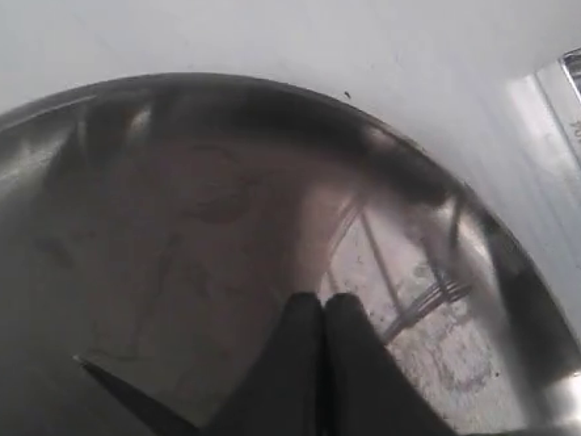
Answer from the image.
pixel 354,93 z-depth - 25 centimeters.
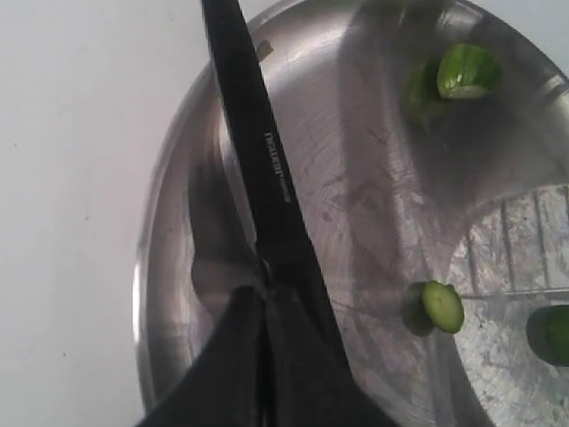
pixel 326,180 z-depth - 22 centimeters.
